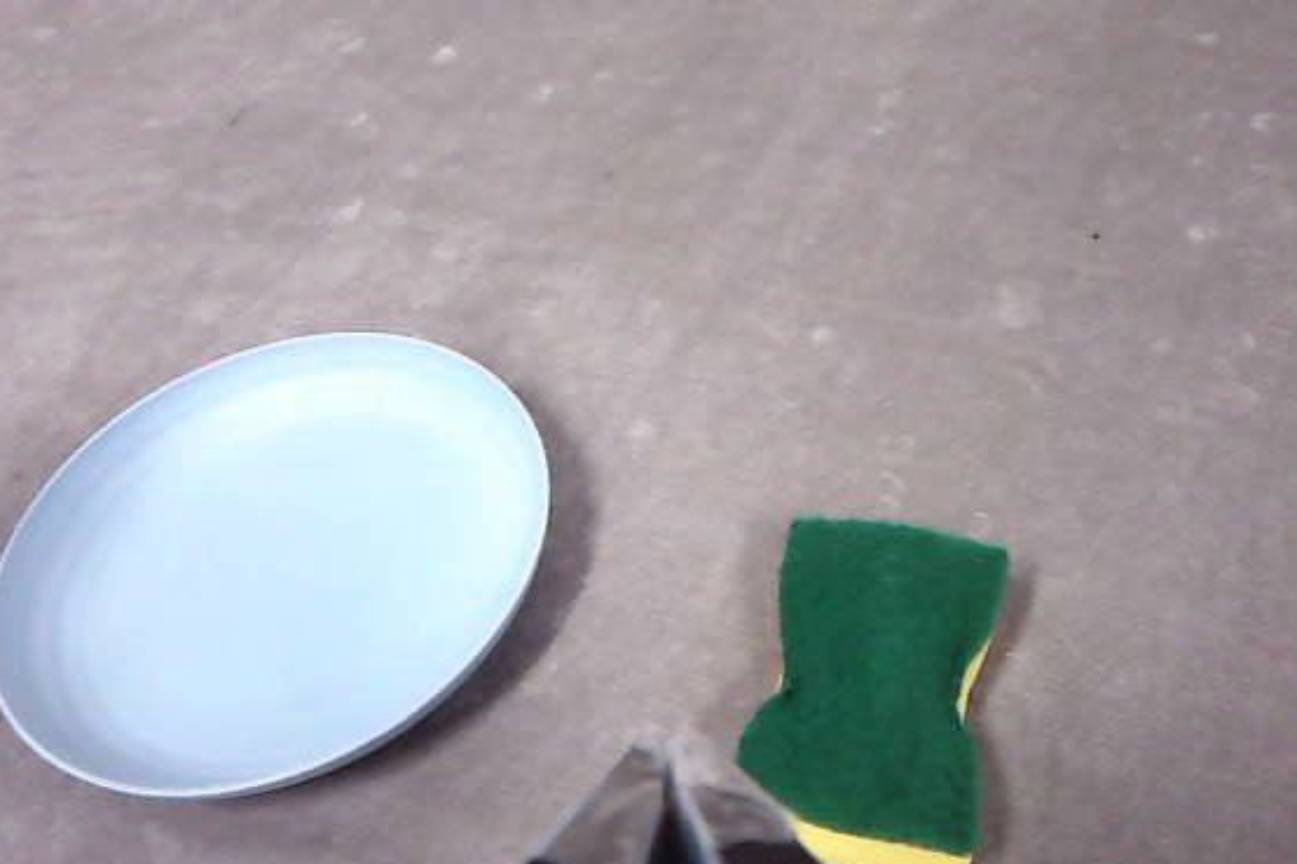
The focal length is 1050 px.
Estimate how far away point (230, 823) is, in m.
0.34
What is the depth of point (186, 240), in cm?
53.5
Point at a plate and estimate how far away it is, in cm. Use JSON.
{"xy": [263, 572], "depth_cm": 39.3}
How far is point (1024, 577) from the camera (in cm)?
35.2
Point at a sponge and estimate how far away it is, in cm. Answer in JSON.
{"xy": [862, 743], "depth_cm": 29.0}
